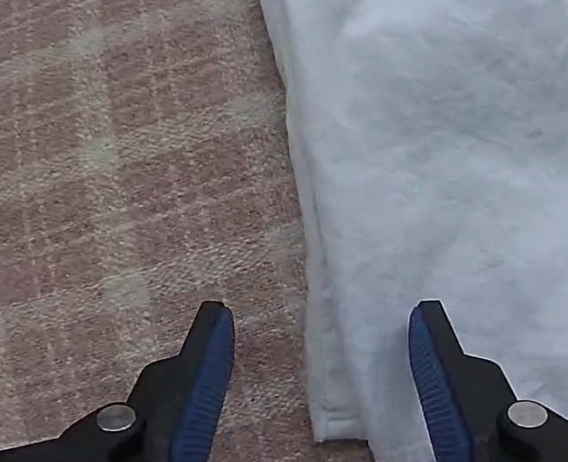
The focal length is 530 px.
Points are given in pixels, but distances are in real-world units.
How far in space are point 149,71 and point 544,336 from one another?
5.28 inches

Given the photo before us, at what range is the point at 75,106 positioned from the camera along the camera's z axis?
14.4 centimetres

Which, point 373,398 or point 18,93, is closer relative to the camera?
point 373,398

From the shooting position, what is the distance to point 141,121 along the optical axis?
14.3 centimetres

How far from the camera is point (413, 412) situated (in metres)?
0.124

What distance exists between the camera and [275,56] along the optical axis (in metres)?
0.143

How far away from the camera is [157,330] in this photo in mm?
133

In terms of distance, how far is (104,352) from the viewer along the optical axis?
5.17 inches

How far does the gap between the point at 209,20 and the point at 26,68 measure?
61 millimetres

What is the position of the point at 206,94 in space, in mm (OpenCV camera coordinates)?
(-22, -39, 145)

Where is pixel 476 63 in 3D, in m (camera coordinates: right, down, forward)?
(0.055, -0.047, 0.136)

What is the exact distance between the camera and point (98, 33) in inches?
5.85

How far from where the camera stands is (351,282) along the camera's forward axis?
127 mm

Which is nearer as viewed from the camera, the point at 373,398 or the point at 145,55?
the point at 373,398

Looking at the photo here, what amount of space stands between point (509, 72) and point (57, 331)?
146 mm

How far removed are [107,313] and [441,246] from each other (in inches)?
3.50

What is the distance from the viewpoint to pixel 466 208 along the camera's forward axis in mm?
133

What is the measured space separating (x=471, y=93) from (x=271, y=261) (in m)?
0.072

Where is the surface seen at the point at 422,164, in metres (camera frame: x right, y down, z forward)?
(0.036, -0.017, 0.134)

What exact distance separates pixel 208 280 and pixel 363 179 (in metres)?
0.047
